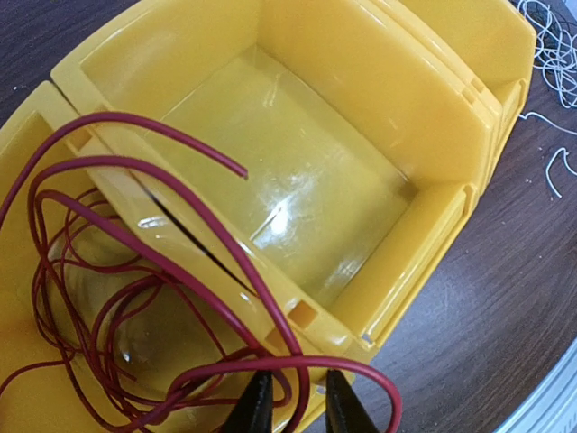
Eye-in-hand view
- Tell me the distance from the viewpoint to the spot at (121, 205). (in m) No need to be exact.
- 0.08 m
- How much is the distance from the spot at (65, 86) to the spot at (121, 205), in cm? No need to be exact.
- 6 cm
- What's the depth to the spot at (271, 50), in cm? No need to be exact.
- 17 cm
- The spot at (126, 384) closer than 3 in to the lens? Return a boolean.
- false
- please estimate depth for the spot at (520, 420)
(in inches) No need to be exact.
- 7 in
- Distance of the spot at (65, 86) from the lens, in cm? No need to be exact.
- 8 cm
